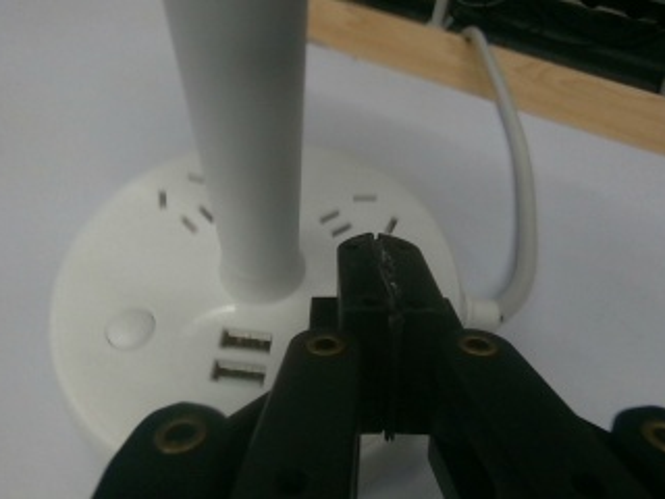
### In this picture, how far from the camera is the round button at [129, 329], in centimeters?
around 11.7 cm

### Can you tell how much farther the camera is from the point at [279, 260] than from the point at [260, 48], in centimeters?
around 4.6 cm

### Kindly provide the distance between the round button at [129, 329] and the stem at [244, 136]. (Unit: centimeters)
around 6.5 cm

### How far does the camera sit from the point at [86, 433], in centimeters?
around 10.5 cm

### How far from the camera would you say the stem at [244, 136] is, in centimeters?
around 8.3 cm

### I want to know how far the point at [337, 202] is from the camera. (Unit: centimeters)
around 14.9 cm

